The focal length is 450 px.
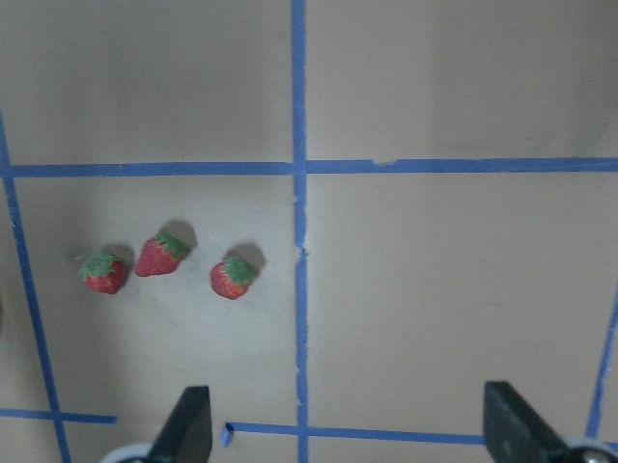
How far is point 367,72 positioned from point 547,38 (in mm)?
117

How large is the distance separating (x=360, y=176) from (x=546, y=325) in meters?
0.18

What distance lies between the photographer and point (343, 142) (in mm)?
321

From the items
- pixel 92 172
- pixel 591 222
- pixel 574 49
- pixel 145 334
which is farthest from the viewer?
pixel 145 334

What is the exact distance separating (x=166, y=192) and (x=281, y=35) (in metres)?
0.14

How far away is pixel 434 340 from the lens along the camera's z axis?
0.36 m

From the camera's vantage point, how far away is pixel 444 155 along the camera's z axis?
0.32 meters

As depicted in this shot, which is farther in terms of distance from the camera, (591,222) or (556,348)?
(556,348)

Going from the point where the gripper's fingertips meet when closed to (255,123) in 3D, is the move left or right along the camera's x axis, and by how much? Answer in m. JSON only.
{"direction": "left", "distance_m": 0.052}

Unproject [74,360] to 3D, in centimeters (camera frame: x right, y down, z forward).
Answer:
(-21.1, 11.4, 40.0)

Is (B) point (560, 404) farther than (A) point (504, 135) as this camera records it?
Yes

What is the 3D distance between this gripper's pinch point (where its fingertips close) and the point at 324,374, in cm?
22.6

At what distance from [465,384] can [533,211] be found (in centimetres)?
15.0

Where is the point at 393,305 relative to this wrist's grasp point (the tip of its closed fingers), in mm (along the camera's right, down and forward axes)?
(53, -1, 193)

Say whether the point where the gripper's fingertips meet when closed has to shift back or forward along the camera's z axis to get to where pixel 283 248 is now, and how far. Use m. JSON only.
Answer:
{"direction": "forward", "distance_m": 0.188}

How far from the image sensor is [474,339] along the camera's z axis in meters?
0.35

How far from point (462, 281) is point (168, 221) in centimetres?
23.2

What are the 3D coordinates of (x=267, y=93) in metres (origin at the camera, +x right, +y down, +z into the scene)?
(-0.030, -0.099, 0.317)

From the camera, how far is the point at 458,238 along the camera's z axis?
1.090 ft

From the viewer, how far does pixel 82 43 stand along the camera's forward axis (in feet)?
1.05

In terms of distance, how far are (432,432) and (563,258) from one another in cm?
18.1

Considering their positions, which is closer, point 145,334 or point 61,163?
point 61,163

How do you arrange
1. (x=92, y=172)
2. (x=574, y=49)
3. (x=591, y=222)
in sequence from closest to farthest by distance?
(x=574, y=49)
(x=591, y=222)
(x=92, y=172)

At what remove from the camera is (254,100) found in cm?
31.9

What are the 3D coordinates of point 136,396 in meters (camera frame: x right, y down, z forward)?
(-0.157, 0.148, 0.405)

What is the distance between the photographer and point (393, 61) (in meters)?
0.30

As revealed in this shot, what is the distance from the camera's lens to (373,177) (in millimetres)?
326
